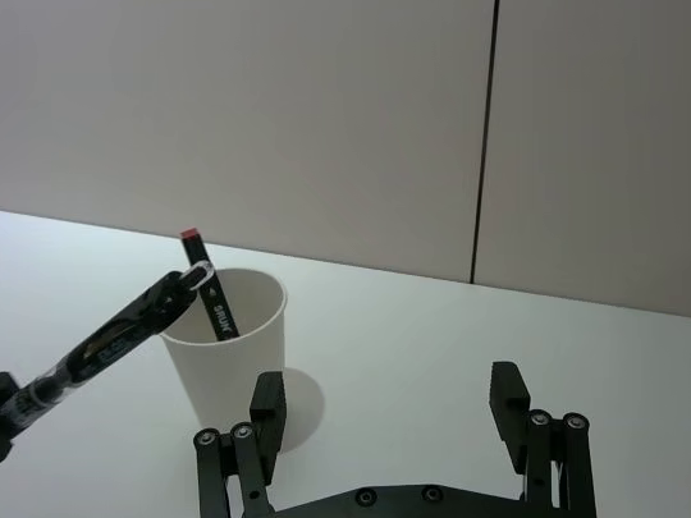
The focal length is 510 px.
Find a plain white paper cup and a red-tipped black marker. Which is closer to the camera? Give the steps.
Plain white paper cup: pixel (218, 371), depth ≈ 31.6 cm
Red-tipped black marker: pixel (213, 294), depth ≈ 36.5 cm
Depths: 31.6 < 36.5
Answer: plain white paper cup
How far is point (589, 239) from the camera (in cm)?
49.7
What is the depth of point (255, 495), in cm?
12.8
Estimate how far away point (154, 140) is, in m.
0.589
